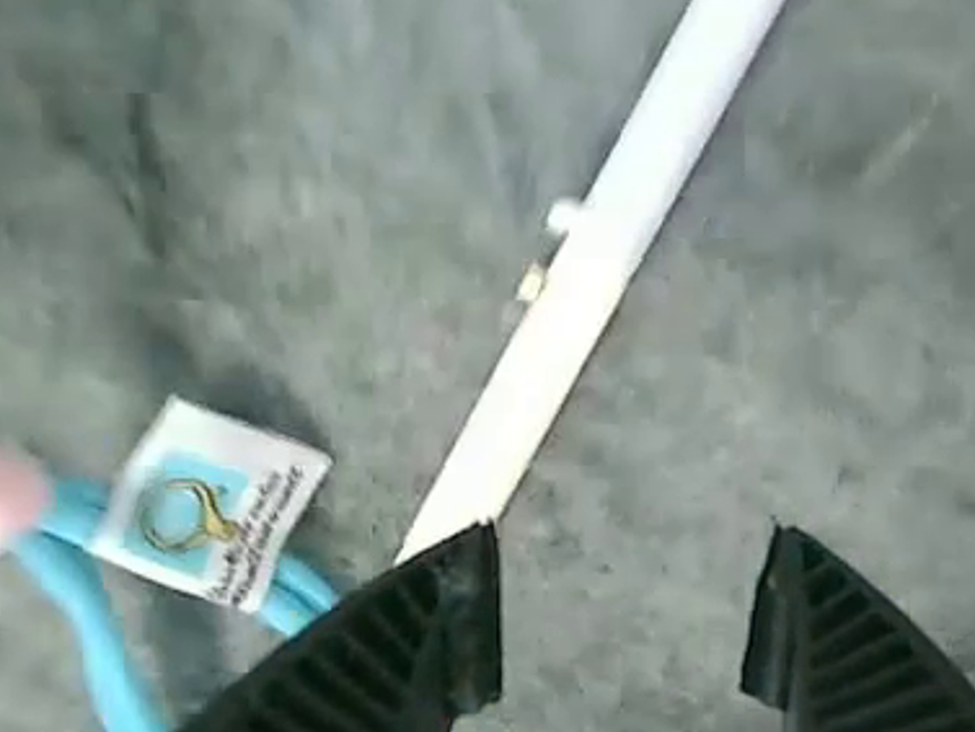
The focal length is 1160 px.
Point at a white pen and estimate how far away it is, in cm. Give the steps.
Position in the image: (632, 203)
Edges: (596, 176), (669, 216)
Span in the image = sqrt((669 - 596)^2 + (216 - 176)^2) = 83 px
True span: about 1.3 cm
Distance = focal length * true span / span in the image = 1160 * 1.3 / 83 = 18.2 cm
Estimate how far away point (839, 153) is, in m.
0.185
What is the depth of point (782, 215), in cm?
18.7
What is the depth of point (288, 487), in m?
0.193
